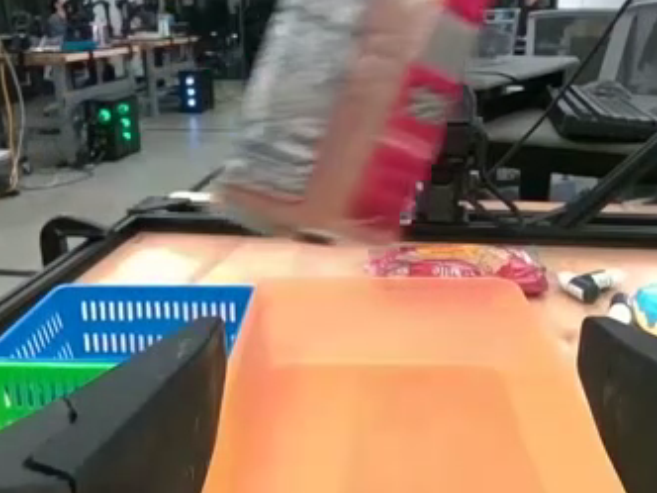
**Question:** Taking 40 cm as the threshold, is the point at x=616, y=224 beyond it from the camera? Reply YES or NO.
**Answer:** YES

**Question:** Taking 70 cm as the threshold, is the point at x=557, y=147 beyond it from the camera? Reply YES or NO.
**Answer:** YES

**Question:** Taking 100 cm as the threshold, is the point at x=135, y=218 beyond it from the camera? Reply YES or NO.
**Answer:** NO

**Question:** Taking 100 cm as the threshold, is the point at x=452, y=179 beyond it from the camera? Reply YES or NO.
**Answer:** NO

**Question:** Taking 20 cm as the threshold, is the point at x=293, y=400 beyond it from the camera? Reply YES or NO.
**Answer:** YES

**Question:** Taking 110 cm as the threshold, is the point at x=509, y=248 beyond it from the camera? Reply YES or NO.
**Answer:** NO

